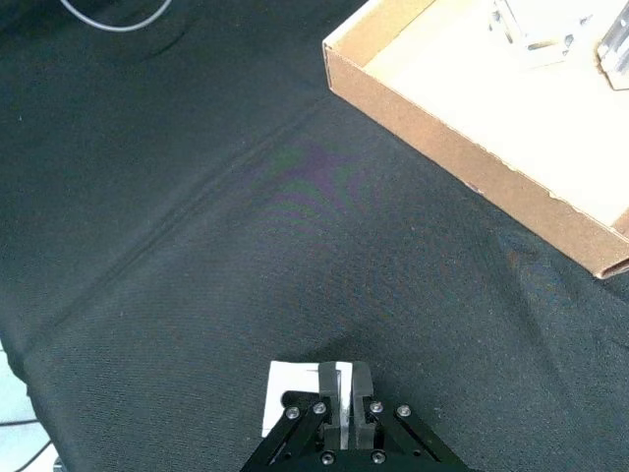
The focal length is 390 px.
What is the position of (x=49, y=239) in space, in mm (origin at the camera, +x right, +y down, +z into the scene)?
(-174, 2, 253)

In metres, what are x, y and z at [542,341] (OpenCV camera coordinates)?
(0.116, 0.053, 0.195)

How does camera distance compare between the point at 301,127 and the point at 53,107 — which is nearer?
the point at 301,127

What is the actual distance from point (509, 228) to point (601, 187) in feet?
0.19

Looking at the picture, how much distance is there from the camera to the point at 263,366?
0.21 m

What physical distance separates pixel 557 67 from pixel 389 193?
14.2 centimetres

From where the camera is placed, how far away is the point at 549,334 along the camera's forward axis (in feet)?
0.64

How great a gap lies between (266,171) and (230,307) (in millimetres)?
89

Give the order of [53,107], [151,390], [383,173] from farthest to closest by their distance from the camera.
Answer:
[53,107] > [383,173] > [151,390]

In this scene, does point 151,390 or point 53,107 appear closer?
point 151,390

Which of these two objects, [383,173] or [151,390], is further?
[383,173]

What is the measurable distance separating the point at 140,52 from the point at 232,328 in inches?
9.20

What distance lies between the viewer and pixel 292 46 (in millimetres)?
286

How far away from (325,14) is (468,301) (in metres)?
0.23

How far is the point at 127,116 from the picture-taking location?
281mm

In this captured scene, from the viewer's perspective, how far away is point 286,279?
0.732 ft

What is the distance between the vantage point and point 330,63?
0.792 ft

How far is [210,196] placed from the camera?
24.9cm

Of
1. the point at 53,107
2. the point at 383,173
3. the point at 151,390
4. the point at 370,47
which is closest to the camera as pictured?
the point at 151,390

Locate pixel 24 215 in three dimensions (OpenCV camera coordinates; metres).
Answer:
(-0.198, -0.014, 0.262)

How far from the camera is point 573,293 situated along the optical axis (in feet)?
0.66

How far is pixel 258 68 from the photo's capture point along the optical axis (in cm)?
28.3

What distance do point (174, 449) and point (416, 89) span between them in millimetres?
258
